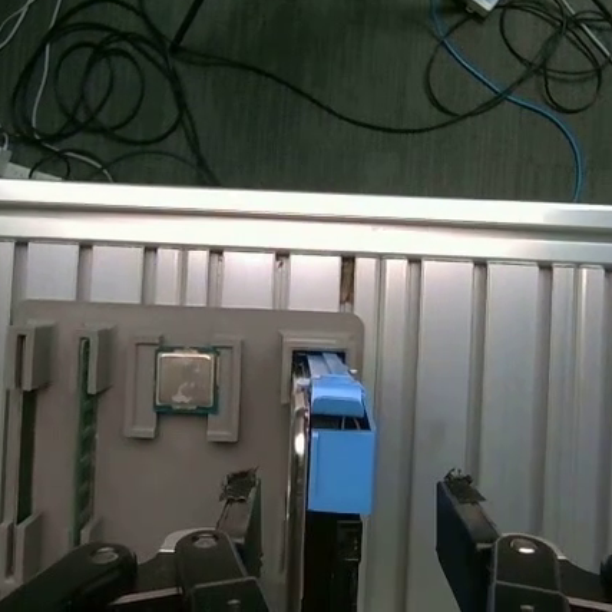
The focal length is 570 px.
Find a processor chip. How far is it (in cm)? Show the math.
Location: (187, 386)
Edge pixels: (185, 348), (185, 412)
Span in the image = 412 - 348 = 64 px
True span ≈ 3.6 cm
Depth = focal length · true span / span in the image = 570 · 3.6 / 64 = 32.1 cm
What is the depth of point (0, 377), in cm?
34.0
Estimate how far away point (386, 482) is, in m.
0.34
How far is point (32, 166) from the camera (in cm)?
119.7
